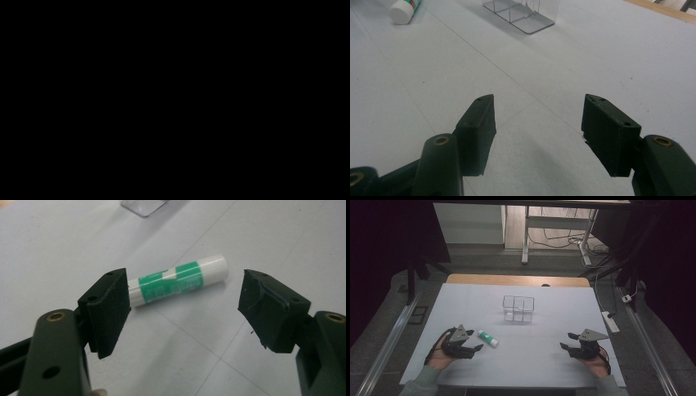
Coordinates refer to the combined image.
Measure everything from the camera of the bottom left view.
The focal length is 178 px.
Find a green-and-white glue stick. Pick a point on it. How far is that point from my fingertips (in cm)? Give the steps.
Where the fingertips would meet: at (181, 290), depth ~ 10.8 cm
Green-and-white glue stick: at (177, 282), depth ~ 16.0 cm
Ahead = object depth - fingertip depth = 16.0 - 10.8 = 5.2 cm
Right of the fingertips ~ -0.1 cm
Down from the fingertips ~ -1.0 cm
Straight-line distance = sqrt(ahead**2 + right**2 + down**2) = sqrt(5.2**2 + (-0.1)**2 + (-1.0)**2) = 5.3 cm
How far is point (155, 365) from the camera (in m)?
0.150
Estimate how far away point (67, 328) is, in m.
0.067
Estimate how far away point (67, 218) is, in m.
0.254
